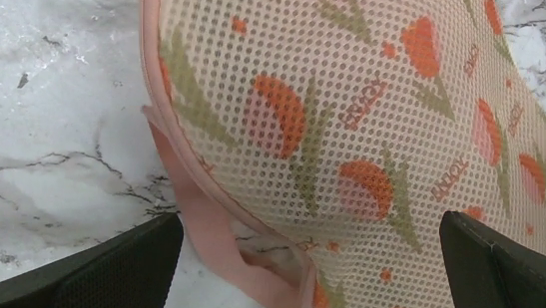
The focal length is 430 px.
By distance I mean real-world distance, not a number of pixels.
The spot at pixel [56, 294] and the spot at pixel [458, 206] are 15 centimetres apart.
The depth of the spot at pixel [510, 217] is 19 centimetres.
Of the spot at pixel [56, 294] and the spot at pixel [408, 50], the more remote from the camera is the spot at pixel [408, 50].
From where the picture was taken, the spot at pixel [458, 206] is about 17 centimetres away.
Comparing the spot at pixel [261, 146] and the spot at pixel [463, 175], the more distant object is the spot at pixel [463, 175].
The spot at pixel [74, 284] appears at a camera distance of 9 centimetres.
